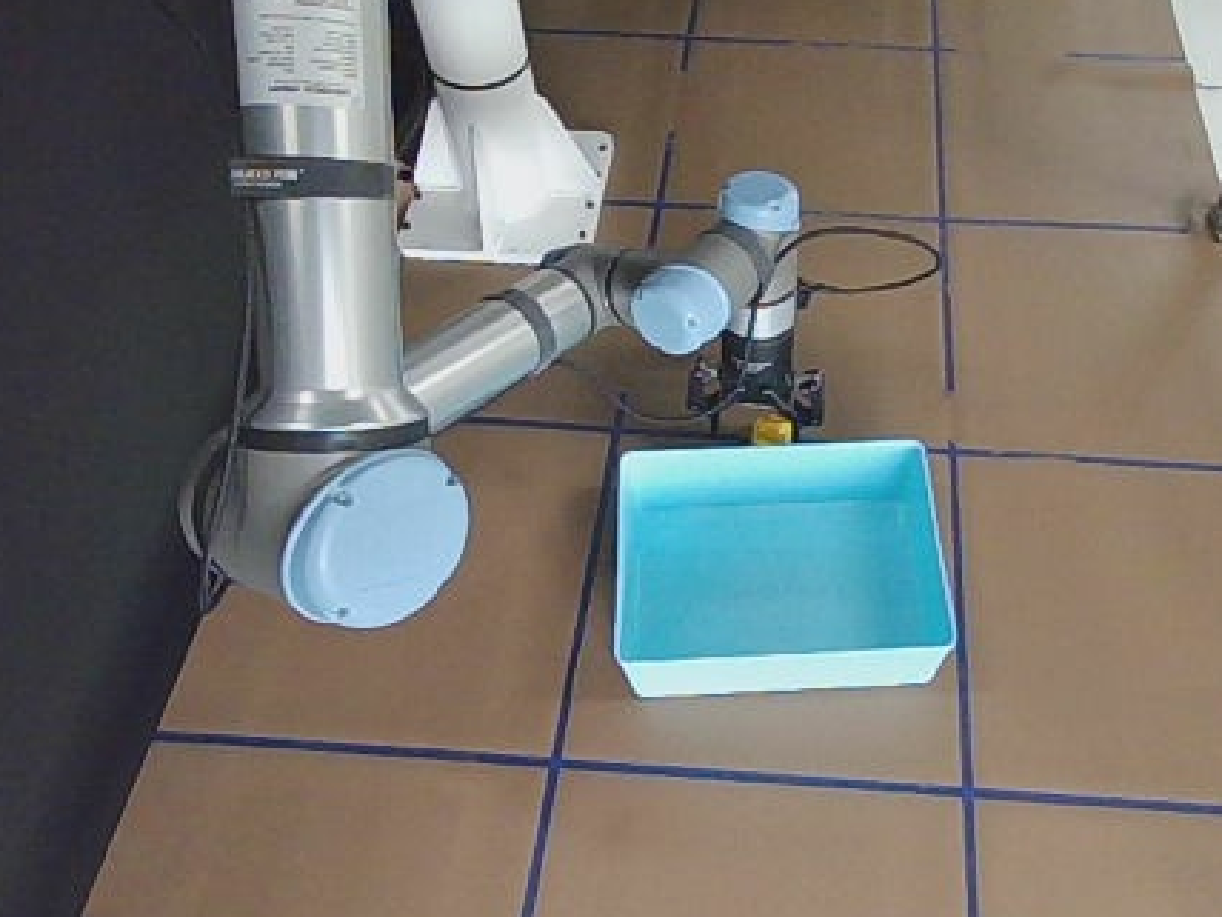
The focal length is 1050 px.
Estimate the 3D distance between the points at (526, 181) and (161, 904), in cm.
93.5
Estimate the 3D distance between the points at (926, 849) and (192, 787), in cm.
70.1
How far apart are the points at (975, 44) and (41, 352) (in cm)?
138.0
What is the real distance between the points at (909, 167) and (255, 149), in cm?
109.0
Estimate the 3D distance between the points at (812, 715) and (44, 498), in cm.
75.6
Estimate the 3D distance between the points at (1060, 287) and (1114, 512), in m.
0.351
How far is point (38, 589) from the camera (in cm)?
99.1
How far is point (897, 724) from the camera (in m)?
1.046
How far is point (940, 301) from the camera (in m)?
1.381
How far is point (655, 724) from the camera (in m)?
1.045
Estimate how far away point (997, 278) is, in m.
1.400
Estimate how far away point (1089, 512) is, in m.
1.190
